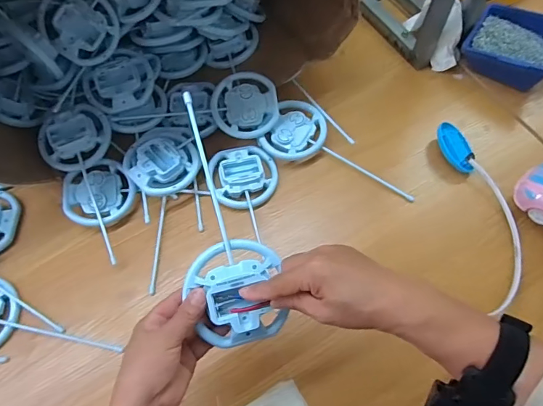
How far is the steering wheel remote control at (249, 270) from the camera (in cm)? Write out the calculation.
Edge pixels: (189, 91), (227, 348)
Real size across the line of sight ≈ 25.5 cm
Size in the image = √((227 − 189)² + (348 − 91)²) = 260 px
Focal length ≈ 420 px
Depth = focal length × real size / size in the image = 420 × 25.5 / 260 = 41.2 cm
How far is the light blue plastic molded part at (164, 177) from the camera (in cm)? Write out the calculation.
Edge pixels: (127, 151), (155, 290)
Real size across the line of sight ≈ 20.2 cm
Size in the image = √((155 − 127)² + (290 − 151)²) = 142 px
Depth = focal length × real size / size in the image = 420 × 20.2 / 142 = 59.7 cm
